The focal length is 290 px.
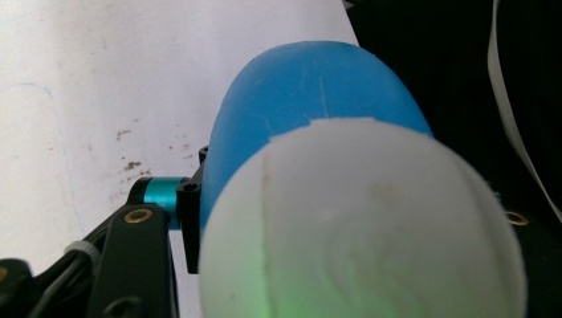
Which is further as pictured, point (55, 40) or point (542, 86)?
point (55, 40)

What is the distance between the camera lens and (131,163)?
0.27 meters

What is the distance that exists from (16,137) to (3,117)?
26 mm

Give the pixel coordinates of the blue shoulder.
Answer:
(312, 93)

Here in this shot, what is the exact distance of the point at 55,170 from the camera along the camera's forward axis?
27.4 cm

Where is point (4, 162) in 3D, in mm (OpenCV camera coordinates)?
(-269, 3, 278)

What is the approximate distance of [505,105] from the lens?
277 millimetres

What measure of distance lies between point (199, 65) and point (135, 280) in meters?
0.25

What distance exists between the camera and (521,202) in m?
0.29

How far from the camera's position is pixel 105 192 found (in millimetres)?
268

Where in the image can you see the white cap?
(363, 224)

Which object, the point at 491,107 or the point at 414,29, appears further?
the point at 414,29

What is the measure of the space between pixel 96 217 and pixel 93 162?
2.07 inches

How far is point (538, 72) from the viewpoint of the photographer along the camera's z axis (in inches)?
10.14

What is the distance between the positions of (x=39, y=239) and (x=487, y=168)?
44.4 cm

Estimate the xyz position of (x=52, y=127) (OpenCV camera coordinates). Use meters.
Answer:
(-0.224, -0.031, 0.280)

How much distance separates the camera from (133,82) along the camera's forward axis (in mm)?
280

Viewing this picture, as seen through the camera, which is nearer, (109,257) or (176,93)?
(109,257)

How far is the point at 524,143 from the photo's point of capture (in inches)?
10.97
